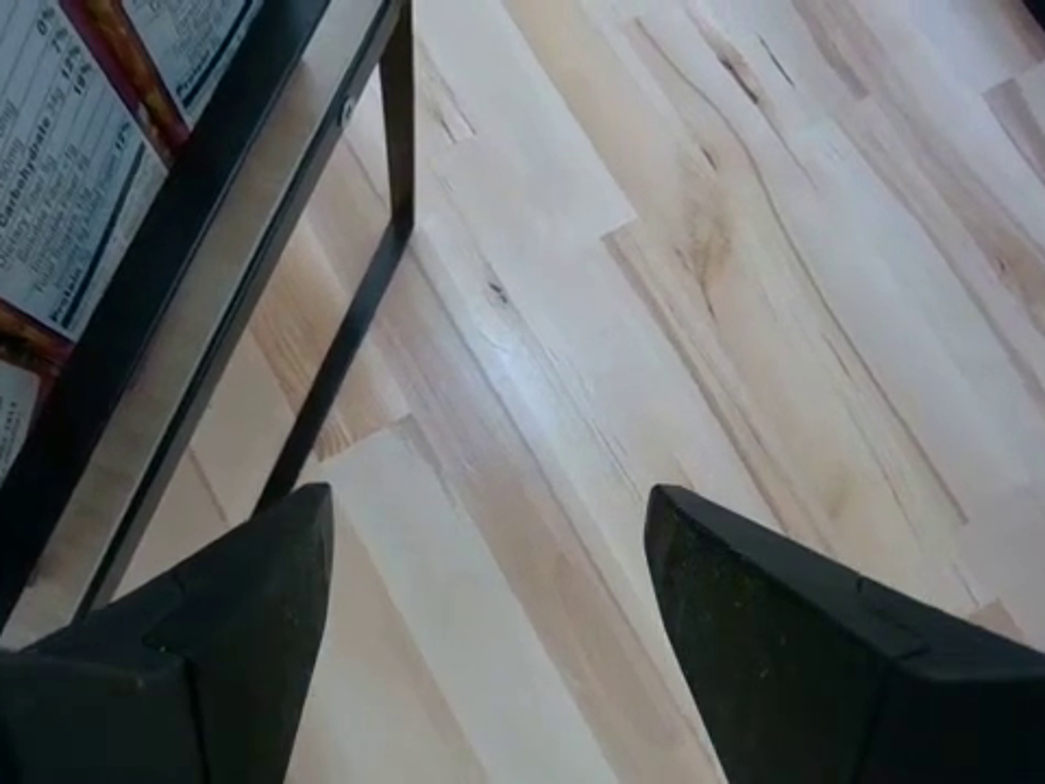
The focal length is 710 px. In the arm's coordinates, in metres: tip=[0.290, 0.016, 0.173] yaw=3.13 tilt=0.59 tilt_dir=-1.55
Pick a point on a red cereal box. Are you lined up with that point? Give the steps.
Red cereal box: pixel (175, 40)
Going straight down, the gripper lands at: (463, 544)
Error right in the image ≈ -0.054 m
Error up in the image ≈ 0.079 m
Image right, in the arm's axes = (cos(yaw), sin(yaw)) = (cos(3.13), sin(3.13)) = (-1.000, 0.012)
Image up, in the arm's axes = (-sin(yaw), cos(yaw)) = (-0.012, -1.000)
Move = error right · image right + error up · image up = -0.054 · (-1.000, 0.012) + 0.079 · (-0.012, -1.000) = (0.053, -0.080) m
Goal = tip + move = (0.290, 0.016) + (0.053, -0.080) = (0.343, -0.064) m
Length of the move = √(0.053² + (-0.080)²) = 0.096 m
Lined up (within 0.02 m)? 0.096 ≥ 0.02, so no
